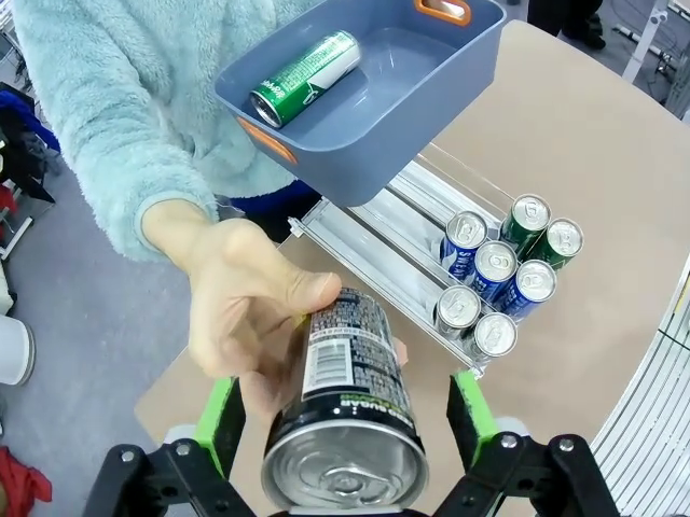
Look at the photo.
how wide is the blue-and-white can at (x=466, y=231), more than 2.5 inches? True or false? false
